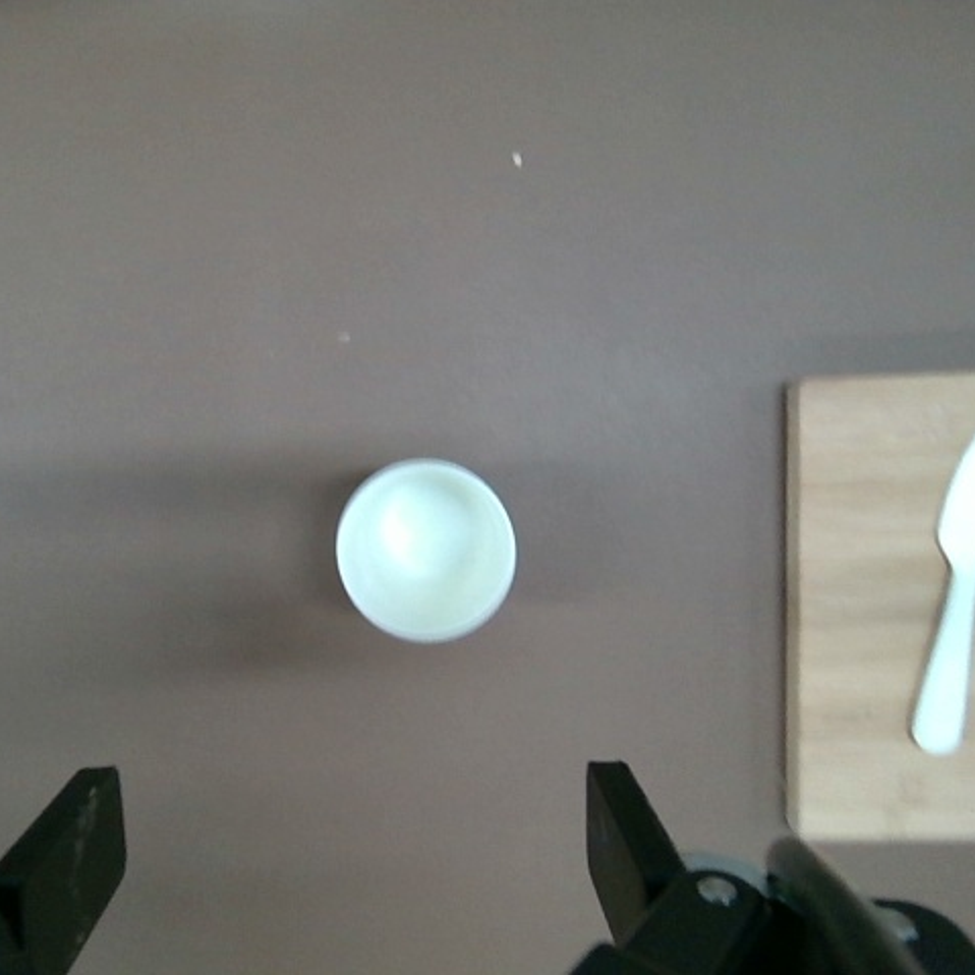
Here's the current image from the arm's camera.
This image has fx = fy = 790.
### How far off are the gripper fingertips from the white cup at pixel 448,579 in centimetres?
21

